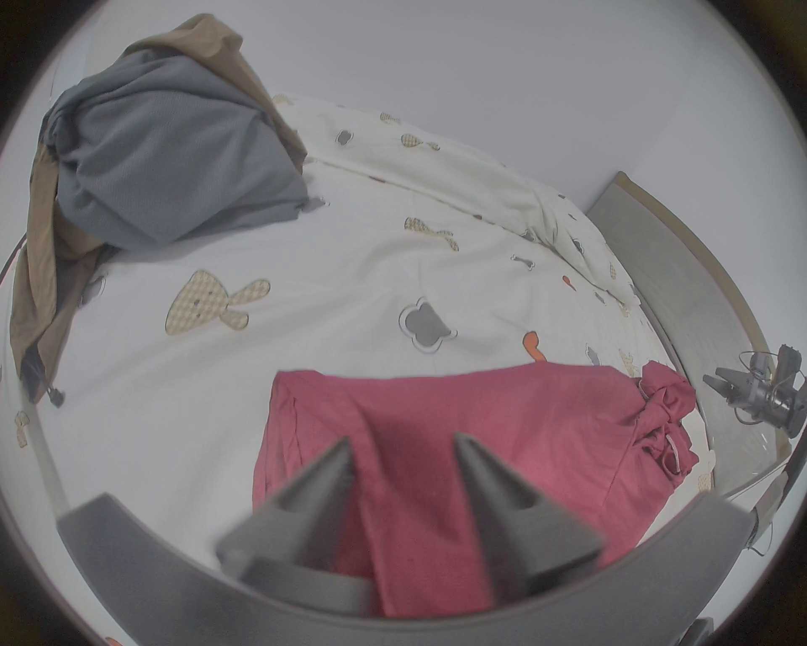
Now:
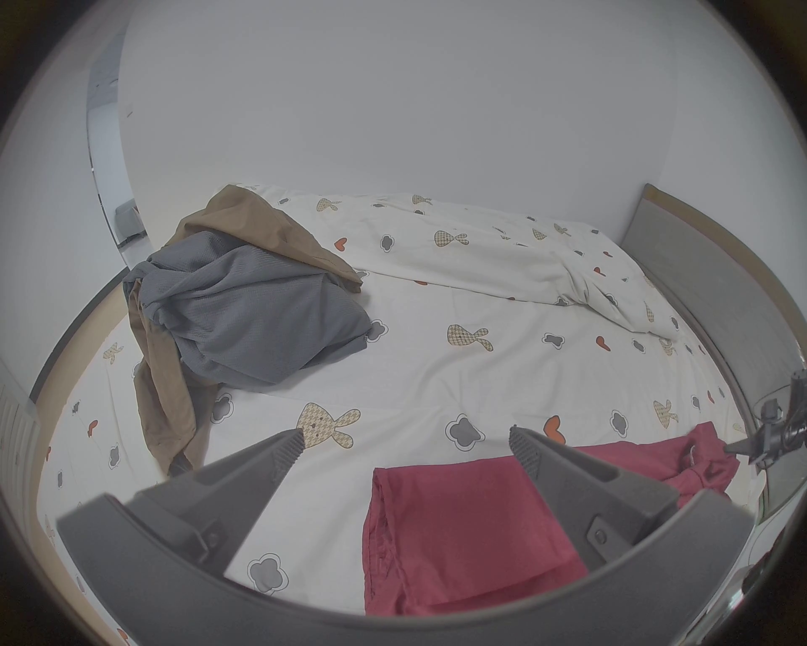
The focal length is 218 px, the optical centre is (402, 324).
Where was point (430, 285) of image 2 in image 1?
[388, 184]
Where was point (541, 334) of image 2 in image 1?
[509, 254]
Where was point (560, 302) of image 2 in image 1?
[527, 235]
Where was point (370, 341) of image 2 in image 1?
[303, 213]
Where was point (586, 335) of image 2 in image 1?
[554, 270]
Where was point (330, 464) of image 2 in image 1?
[207, 357]
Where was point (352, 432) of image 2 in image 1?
[252, 309]
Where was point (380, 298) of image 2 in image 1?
[325, 180]
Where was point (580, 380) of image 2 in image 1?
[553, 305]
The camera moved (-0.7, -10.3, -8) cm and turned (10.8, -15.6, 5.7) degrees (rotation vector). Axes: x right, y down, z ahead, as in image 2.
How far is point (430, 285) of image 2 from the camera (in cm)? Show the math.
Match in image 1: (388, 184)
Lens distortion: too large to triangulate
Estimated depth: about 48.2 cm
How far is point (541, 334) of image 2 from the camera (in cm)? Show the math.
Match in image 1: (509, 254)
Lens distortion: too large to triangulate
Estimated depth: about 38.0 cm
